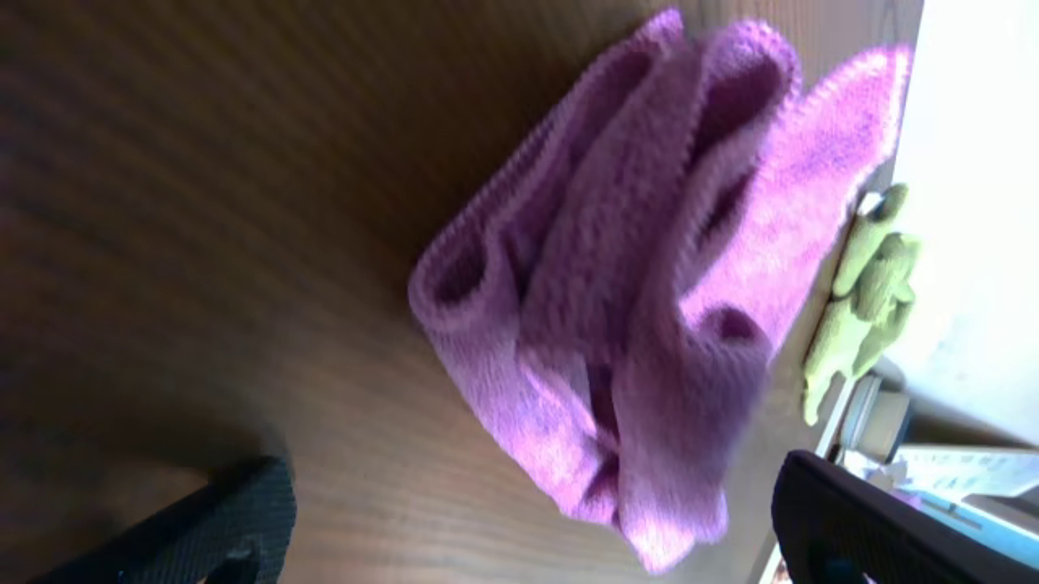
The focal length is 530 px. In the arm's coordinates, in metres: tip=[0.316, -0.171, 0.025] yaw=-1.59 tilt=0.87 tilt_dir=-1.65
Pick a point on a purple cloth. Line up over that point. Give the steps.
Purple cloth: pixel (611, 283)
Where the gripper would land: (391, 393)
Gap right in the picture ~ 0.025 m
Gap up in the picture ~ 0.029 m
Picture right, in the arm's axes = (cos(yaw), sin(yaw)) = (cos(-1.59), sin(-1.59)) = (-0.019, -1.000)
Picture up, in the arm's axes = (-sin(yaw), cos(yaw)) = (1.000, -0.019)
Move = gap right * picture right + gap up * picture up = 0.025 * (-0.019, -1.000) + 0.029 * (1.000, -0.019) = (0.029, -0.026) m
Goal = tip + move = (0.316, -0.171) + (0.029, -0.026) = (0.345, -0.197) m
Length of the move = sqrt(0.029**2 + (-0.026)**2) = 0.039 m
Already lined up (within 0.02 m)? 0.039 >= 0.02, so no
